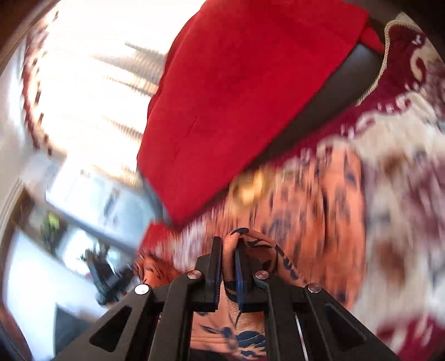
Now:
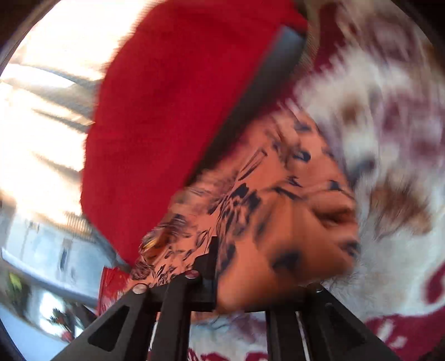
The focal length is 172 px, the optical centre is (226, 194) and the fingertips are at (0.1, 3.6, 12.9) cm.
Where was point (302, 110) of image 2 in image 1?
[355, 143]
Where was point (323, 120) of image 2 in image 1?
[369, 160]
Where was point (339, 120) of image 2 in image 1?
[382, 167]
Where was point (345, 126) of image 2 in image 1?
[384, 175]
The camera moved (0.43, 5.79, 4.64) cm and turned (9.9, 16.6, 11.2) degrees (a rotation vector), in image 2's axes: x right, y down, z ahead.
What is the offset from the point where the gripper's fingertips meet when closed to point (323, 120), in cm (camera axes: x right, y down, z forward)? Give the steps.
Match in image 1: (369, 160)
Lens distortion: large, but it has little effect on this depth
With the camera's turn undone = (369, 160) rotated by (-9.9, -16.6, -11.2) degrees = (293, 175)
Shift in y = 175 − 120 = 55 px
Pixels from centre = 175 − 194 = -19 px
Depth = (focal length × move down − pixels from centre × move ahead) ÷ shift = (172 × 5.79 − (-19) × 4.64) ÷ 55 = (995.88 − (-88.16)) ÷ 55 = 1084.04 ÷ 55 = 19.7 cm
Right of the camera ≈ 13.5 cm
Down from the camera ≈ -10.4 cm
Offset = (right, down, depth) − fingertips = (13.5, -10.4, 19.7) − (0.1, 3.6, 12.9) = (13.4, -14.0, 6.8) cm
Would the fingertips close on that exact spot? no
